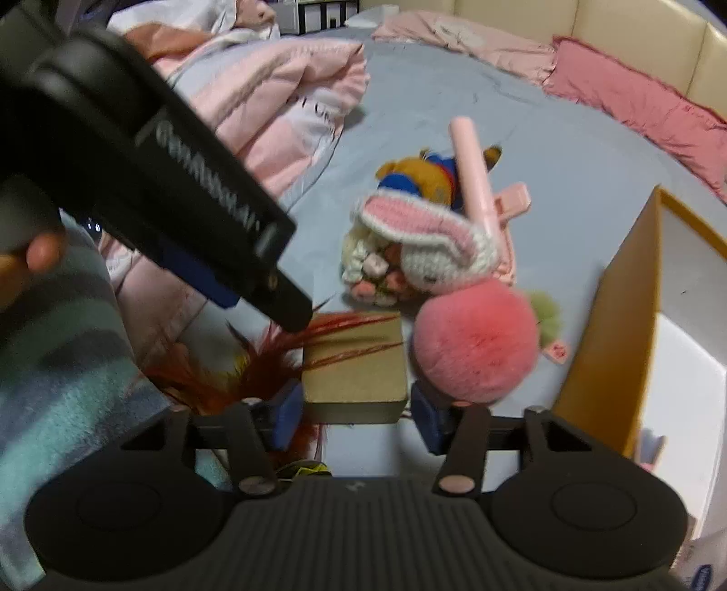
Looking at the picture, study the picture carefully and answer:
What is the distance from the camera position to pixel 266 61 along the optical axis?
0.903 ft

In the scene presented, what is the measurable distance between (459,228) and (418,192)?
0.104 meters

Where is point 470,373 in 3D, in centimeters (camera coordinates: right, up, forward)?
(6.4, -3.9, 18.6)

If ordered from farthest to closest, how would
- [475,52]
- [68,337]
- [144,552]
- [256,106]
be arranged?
[475,52]
[256,106]
[68,337]
[144,552]

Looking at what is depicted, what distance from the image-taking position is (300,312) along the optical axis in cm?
15.1

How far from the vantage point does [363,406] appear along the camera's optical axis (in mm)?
182

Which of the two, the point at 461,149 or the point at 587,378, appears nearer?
the point at 587,378

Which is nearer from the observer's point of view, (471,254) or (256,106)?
(471,254)

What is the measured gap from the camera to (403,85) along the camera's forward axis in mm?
578

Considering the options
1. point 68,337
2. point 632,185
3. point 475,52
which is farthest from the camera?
point 475,52

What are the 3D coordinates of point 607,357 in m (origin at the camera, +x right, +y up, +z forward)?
(0.148, -0.030, 0.161)

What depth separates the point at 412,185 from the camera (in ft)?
0.903

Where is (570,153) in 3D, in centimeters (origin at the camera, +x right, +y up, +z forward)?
(35.3, 25.7, 44.9)

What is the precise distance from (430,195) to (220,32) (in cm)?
35.4

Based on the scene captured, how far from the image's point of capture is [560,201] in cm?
36.1

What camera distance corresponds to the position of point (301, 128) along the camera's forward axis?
338 millimetres

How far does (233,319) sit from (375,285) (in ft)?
0.379

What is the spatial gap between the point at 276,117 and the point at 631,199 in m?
0.525

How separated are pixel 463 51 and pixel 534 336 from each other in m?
1.053

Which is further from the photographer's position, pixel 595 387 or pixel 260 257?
pixel 595 387

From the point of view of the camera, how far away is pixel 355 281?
0.245m

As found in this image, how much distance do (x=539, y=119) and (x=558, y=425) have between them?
67.4 centimetres

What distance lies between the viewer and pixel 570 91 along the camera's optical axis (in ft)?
2.171
